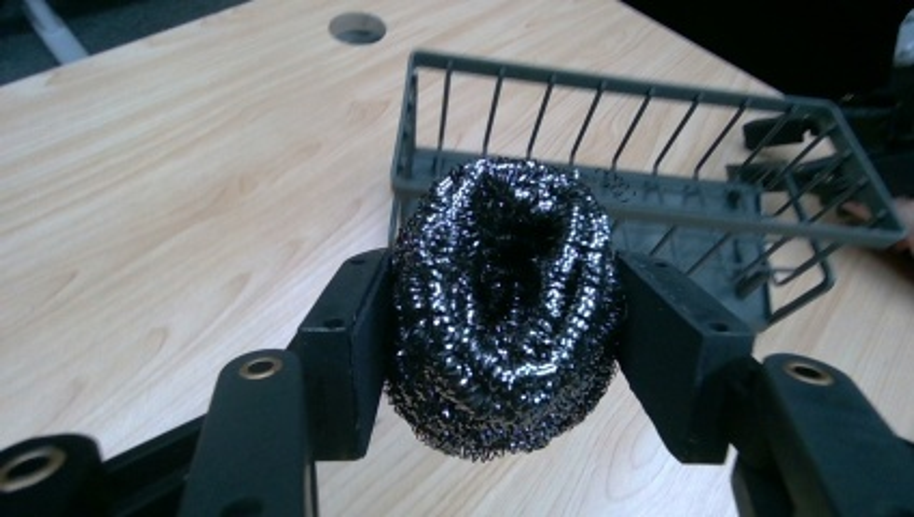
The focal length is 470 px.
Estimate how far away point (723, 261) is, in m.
0.292
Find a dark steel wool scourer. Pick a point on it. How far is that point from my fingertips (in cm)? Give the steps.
Where the fingertips would meet: at (499, 285), depth ≈ 11.2 cm
Dark steel wool scourer: at (509, 296), depth ≈ 8.7 cm
Ahead = object depth − fingertip depth = 8.7 − 11.2 = -2.5 cm
Right of the fingertips ≈ 0.0 cm
Down from the fingertips ≈ 0.1 cm
Total distance = √(ahead² + right² + down²) = √((-2.5)² + 0.0² + 0.1²) = 2.5 cm
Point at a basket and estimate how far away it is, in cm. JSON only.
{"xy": [731, 227], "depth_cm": 21.4}
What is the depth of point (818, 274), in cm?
31.9
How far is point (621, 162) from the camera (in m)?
0.355
